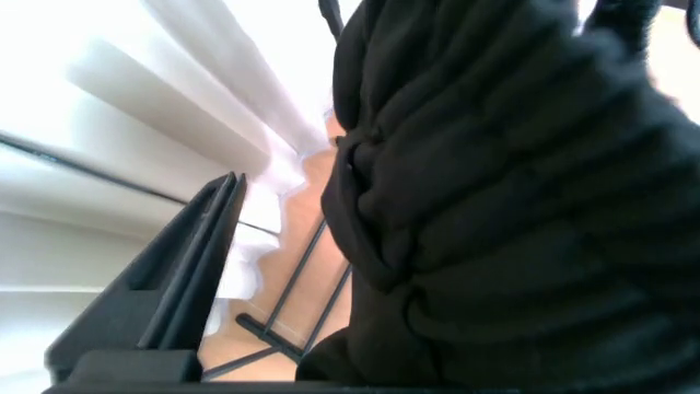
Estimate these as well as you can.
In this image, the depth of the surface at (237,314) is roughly 135 centimetres.
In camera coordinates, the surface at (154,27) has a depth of 66 centimetres.
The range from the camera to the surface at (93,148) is 63 centimetres.
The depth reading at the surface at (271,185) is 127 centimetres.
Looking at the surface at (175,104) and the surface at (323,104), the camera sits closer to the surface at (175,104).
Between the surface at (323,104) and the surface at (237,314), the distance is 87 centimetres.
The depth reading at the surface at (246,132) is 98 centimetres.
